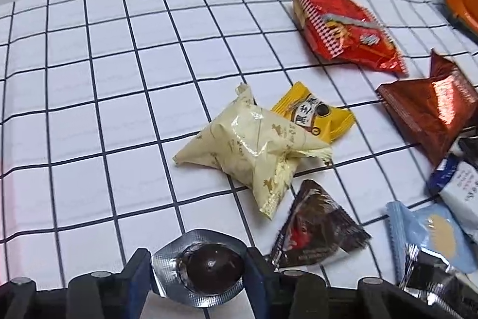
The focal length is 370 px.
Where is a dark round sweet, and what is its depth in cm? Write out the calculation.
Position in the image: (209, 268)
Endpoints: (207, 243), (215, 294)
Size in pixels = √((215 - 207)² + (294 - 243)²) = 52 px
Physical size ≈ 2.1 cm
Distance = focal length · physical size / size in pixels = 370 · 2.1 / 52 = 14.9 cm
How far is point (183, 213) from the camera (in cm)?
22.1
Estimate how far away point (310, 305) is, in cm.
8.3
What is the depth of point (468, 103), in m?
0.223
